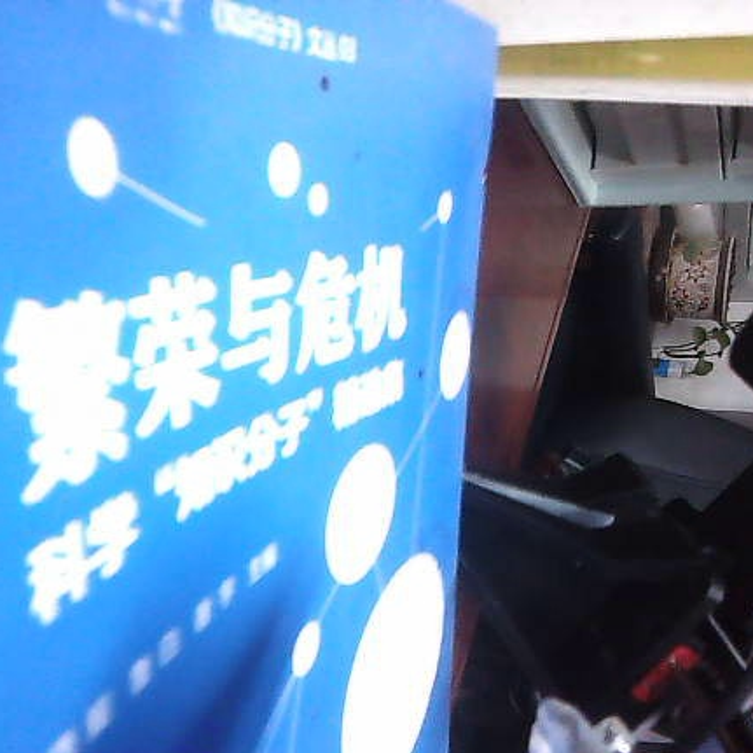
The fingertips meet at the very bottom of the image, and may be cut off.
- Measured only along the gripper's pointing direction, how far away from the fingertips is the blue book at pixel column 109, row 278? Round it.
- 2 centimetres ahead.
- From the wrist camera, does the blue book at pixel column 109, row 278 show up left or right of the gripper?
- Left, that's it.
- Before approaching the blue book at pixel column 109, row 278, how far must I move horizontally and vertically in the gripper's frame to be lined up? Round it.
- Go 1 centimetre left and 5 centimetres up.
